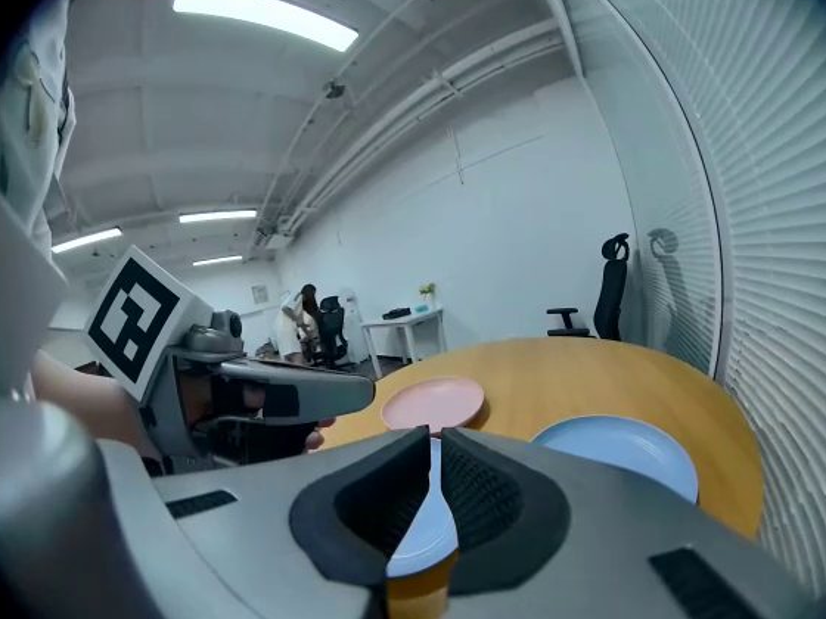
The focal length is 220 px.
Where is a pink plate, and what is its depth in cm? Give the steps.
Position in the image: (434, 403)
Opposite edges: (384, 423), (483, 390)
Size in pixels = sqrt((483 - 384)^2 + (423 - 390)^2) = 104 px
Actual size: about 26.0 cm
Depth = focal length * actual size / size in pixels = 220 * 26.0 / 104 = 55.0 cm
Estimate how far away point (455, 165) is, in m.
2.183
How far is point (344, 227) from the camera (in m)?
3.561
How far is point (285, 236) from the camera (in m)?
4.471
